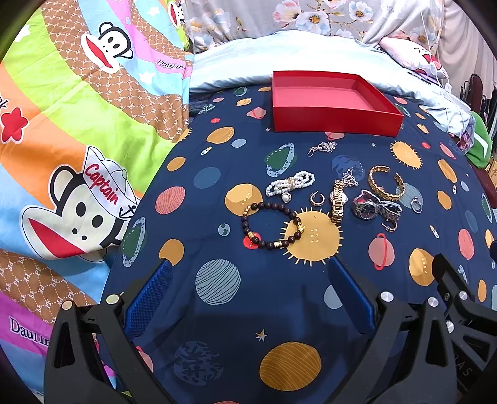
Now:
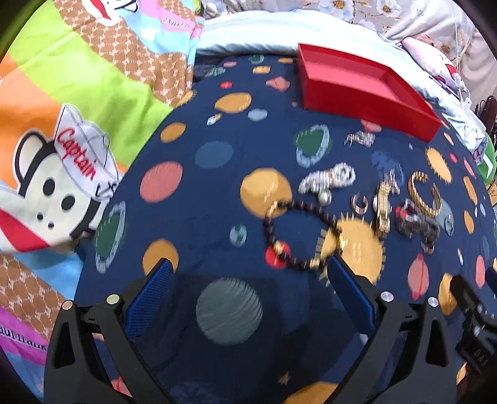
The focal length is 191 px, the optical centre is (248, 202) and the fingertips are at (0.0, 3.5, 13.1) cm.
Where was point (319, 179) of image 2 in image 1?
[281, 185]
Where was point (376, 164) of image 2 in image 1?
[335, 167]
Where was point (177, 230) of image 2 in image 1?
[182, 231]
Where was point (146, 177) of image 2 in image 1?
[159, 198]
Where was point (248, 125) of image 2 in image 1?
[231, 152]
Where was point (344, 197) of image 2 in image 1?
[305, 195]
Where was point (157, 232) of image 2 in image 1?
[169, 234]
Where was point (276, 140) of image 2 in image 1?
[252, 161]
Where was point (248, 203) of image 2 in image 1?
[230, 207]
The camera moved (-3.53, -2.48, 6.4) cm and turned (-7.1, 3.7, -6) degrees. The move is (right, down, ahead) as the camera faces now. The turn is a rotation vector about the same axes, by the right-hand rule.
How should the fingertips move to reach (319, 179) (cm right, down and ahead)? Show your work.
Same point in image 1: (281, 185)
Lens distortion: too large to triangulate
Depth ≈ 16.2 cm
Right of the camera ≈ 6.4 cm
Down from the camera ≈ -2.0 cm
Offset = (right, down, depth) - fingertips = (6.4, -2.0, 16.2) - (0.0, 3.5, 13.1) = (6.4, -5.5, 3.1) cm
Between the fingers? no
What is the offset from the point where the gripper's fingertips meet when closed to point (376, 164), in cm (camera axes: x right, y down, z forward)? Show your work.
Same point in image 1: (335, 167)
Lens distortion: too large to triangulate
Depth ≈ 18.2 cm
Right of the camera ≈ 14.7 cm
Down from the camera ≈ -4.3 cm
Offset = (right, down, depth) - fingertips = (14.7, -4.3, 18.2) - (0.0, 3.5, 13.1) = (14.7, -7.8, 5.1) cm
Between the fingers? no
